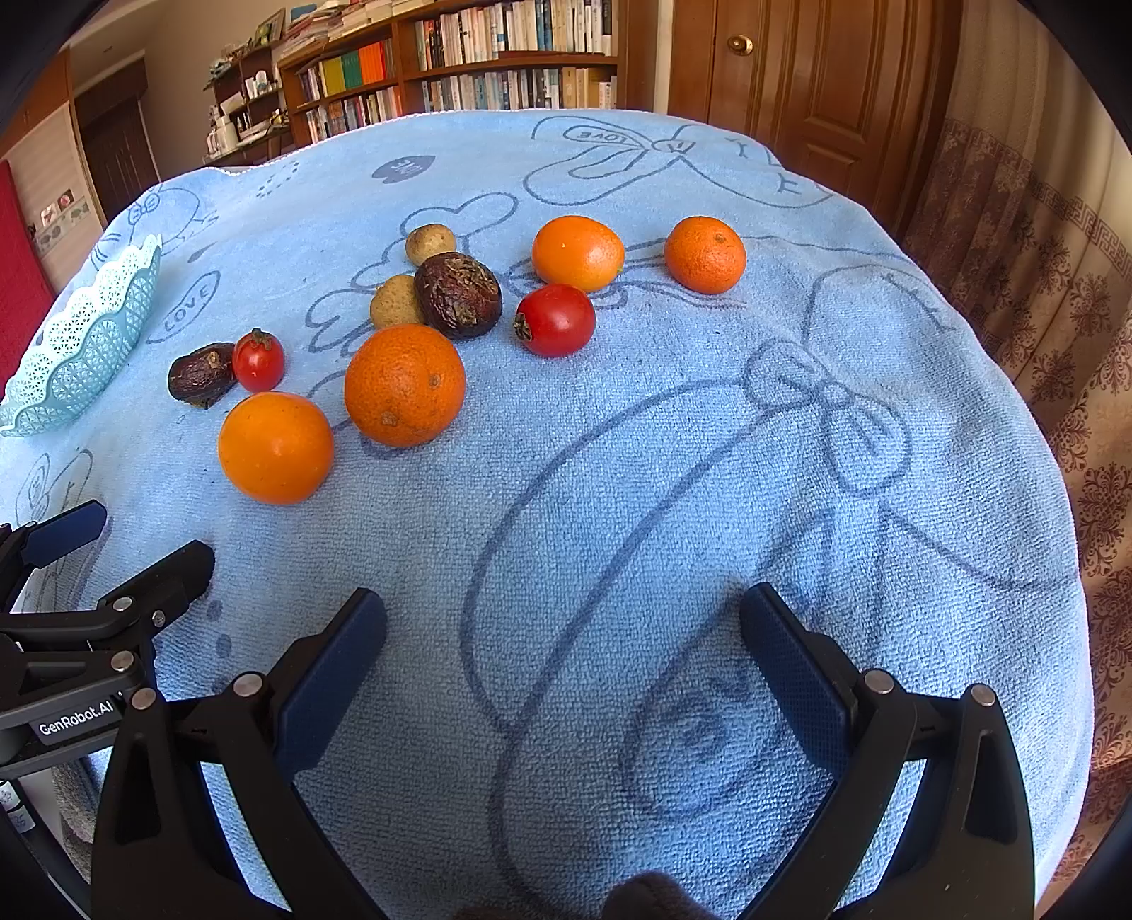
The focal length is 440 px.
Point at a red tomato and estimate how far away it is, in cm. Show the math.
Location: (556, 318)
Edges: (520, 338), (591, 303)
Size in the image = sqrt((591 - 520)**2 + (338 - 303)**2) = 79 px
Real size ~ 2.9 cm
Depth = focal length * real size / size in the image = 440 * 2.9 / 79 = 16.2 cm
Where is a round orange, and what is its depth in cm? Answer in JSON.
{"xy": [407, 375], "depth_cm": 12.1}
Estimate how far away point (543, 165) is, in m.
0.291
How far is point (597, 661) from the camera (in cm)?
10.1
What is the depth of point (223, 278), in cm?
23.2
